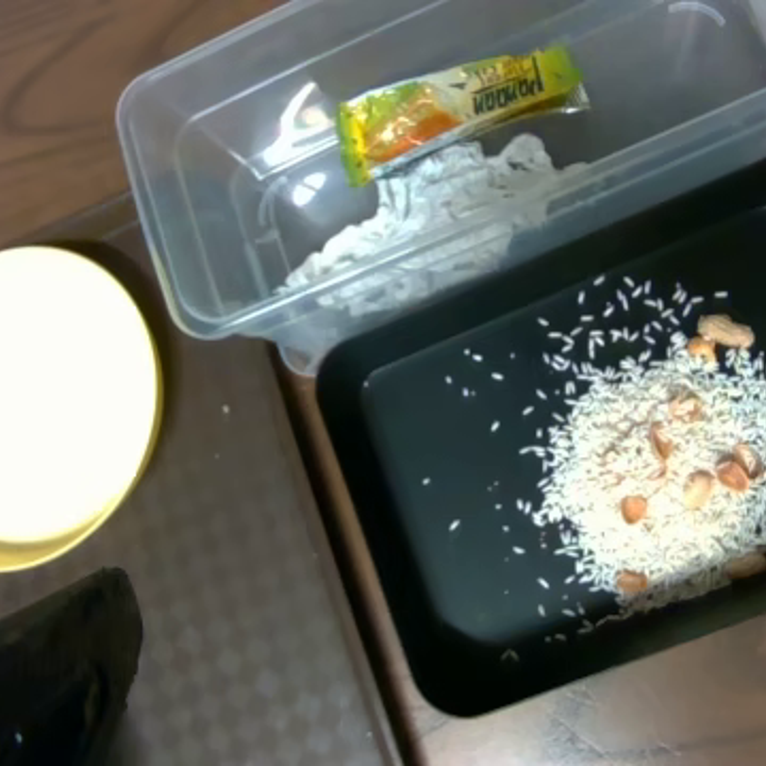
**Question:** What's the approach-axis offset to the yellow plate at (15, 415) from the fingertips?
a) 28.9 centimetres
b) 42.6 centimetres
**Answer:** a

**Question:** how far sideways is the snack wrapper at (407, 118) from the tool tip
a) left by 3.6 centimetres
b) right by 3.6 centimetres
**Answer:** a

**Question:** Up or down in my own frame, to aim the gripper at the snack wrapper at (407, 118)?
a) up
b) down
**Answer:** a

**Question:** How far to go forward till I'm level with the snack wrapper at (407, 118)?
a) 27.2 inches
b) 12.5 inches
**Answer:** b

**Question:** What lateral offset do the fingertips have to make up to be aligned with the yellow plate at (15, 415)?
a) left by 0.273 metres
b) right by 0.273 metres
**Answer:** a

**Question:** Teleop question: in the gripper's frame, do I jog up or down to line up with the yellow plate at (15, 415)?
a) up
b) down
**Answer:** b

